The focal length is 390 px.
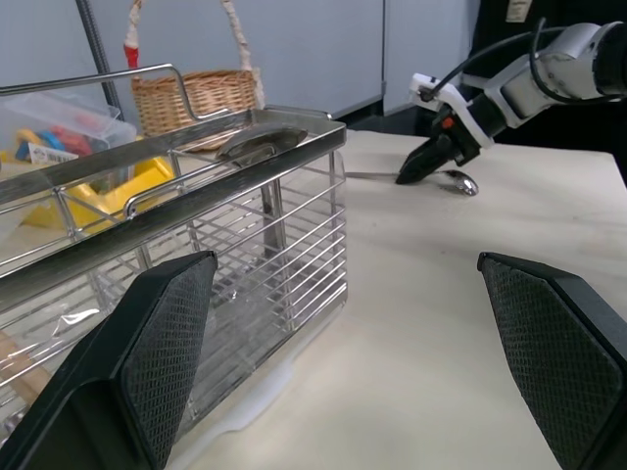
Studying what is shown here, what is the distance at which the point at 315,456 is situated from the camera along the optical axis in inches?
7.69

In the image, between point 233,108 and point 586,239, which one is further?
point 233,108

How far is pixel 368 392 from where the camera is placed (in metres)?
0.227

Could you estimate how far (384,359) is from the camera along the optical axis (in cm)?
24.6

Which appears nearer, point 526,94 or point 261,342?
point 261,342

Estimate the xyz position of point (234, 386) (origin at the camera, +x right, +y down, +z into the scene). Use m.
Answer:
(-0.043, 0.083, 0.219)

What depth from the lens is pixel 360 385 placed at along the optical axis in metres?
0.231

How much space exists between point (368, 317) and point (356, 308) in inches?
0.51

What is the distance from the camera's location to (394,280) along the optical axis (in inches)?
12.40

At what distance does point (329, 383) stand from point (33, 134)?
1.298ft

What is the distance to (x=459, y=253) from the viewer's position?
0.346 meters

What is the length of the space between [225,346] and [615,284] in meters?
0.298

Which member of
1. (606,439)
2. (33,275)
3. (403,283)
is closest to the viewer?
(606,439)

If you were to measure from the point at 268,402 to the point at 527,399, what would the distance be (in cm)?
17.2

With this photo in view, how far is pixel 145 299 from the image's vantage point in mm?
69

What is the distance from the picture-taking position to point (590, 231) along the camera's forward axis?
36.7cm

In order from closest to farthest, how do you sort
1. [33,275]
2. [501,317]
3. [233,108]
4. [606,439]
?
[606,439] → [501,317] → [33,275] → [233,108]

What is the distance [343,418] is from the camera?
0.213 m

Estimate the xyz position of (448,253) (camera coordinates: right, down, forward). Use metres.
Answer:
(0.123, 0.013, 0.346)

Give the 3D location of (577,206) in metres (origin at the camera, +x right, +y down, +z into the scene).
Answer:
(0.286, -0.035, 0.411)

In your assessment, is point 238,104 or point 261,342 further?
point 238,104

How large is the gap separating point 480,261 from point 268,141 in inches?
4.37

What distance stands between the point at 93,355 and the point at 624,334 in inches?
3.28
